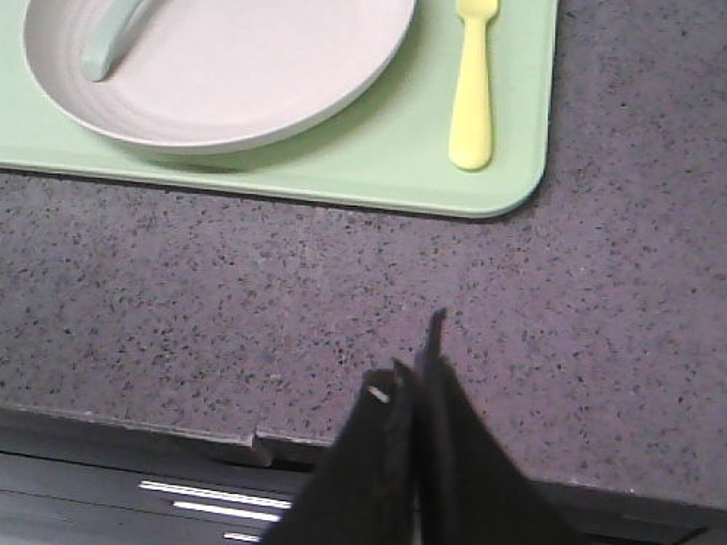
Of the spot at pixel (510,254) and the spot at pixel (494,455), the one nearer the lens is the spot at pixel (494,455).
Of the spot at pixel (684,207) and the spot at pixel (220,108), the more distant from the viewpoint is the spot at pixel (220,108).
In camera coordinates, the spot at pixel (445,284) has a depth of 34.0 cm.
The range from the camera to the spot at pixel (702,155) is 35.9 cm.
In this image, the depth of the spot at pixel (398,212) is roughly 36.2 cm.
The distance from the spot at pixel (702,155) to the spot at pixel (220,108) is 25.9 cm.
